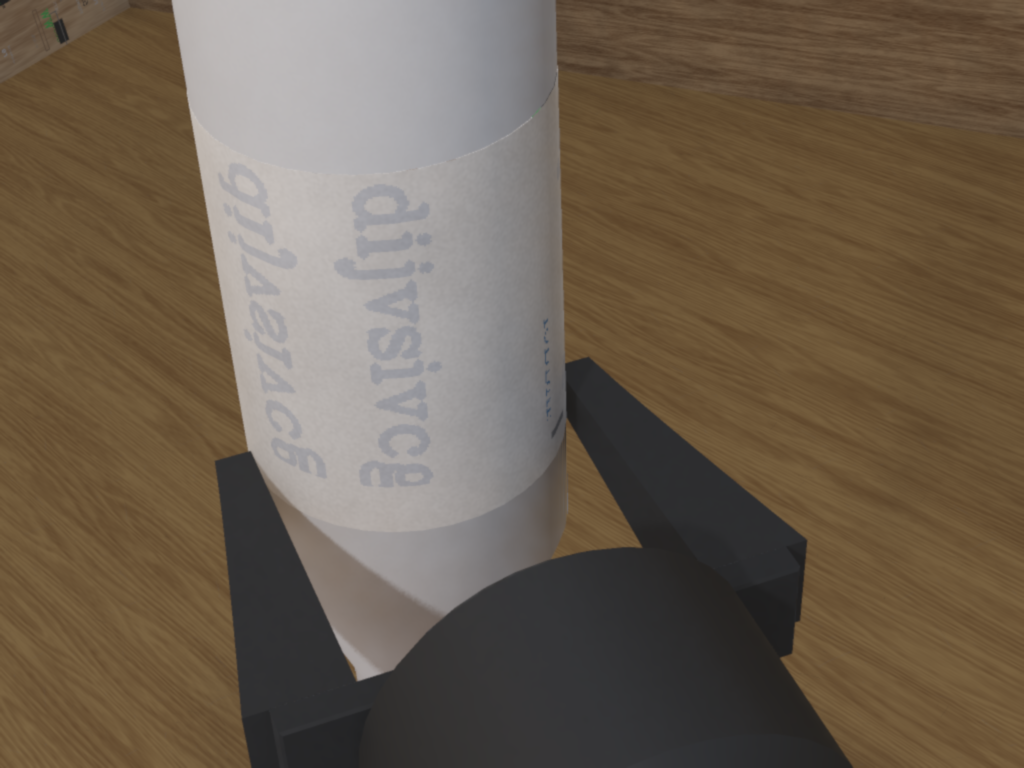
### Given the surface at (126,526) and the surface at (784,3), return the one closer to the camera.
The surface at (126,526) is nearer.

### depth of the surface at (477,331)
That's 0.31 m.

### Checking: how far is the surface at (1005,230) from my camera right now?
2.33 m from the camera.

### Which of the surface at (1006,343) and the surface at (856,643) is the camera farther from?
The more distant is the surface at (1006,343).

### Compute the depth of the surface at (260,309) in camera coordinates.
0.31 m or so.

